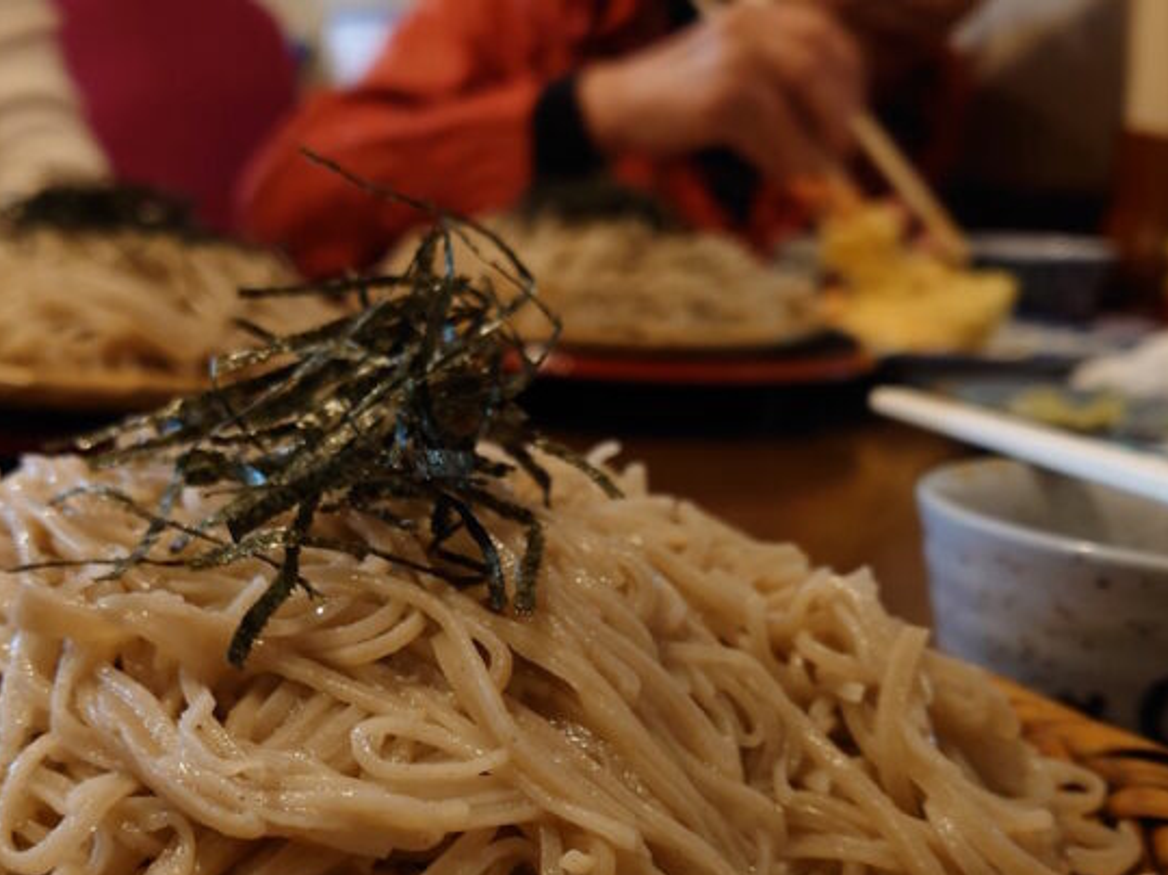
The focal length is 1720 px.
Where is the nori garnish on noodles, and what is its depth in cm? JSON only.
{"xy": [360, 432], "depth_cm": 25.2}
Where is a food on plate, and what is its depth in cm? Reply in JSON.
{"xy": [53, 295], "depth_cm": 55.4}
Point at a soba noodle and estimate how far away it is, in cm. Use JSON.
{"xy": [284, 869], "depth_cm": 21.9}
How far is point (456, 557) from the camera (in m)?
0.248
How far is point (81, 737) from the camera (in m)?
0.228
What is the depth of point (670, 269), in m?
0.733
